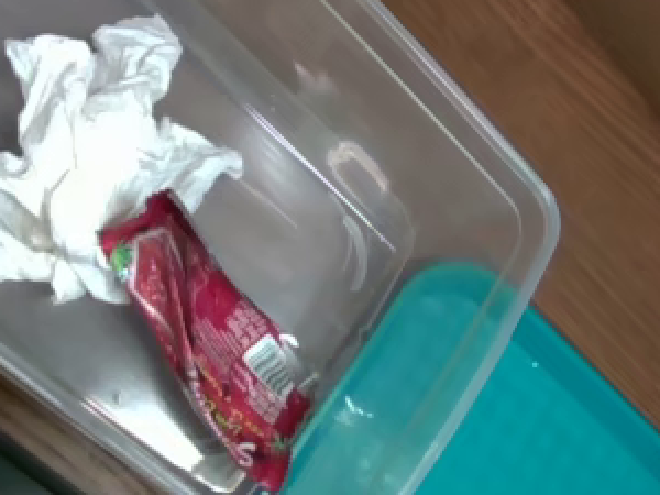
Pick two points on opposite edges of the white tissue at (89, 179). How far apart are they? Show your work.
Actual span ≈ 12.4 cm
Endpoints: (55, 296), (138, 18)
Apparent span = √((138 - 55)² + (296 - 18)²) = 290 px
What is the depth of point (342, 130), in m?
0.352
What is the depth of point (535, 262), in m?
0.283
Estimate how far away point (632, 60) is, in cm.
45.0
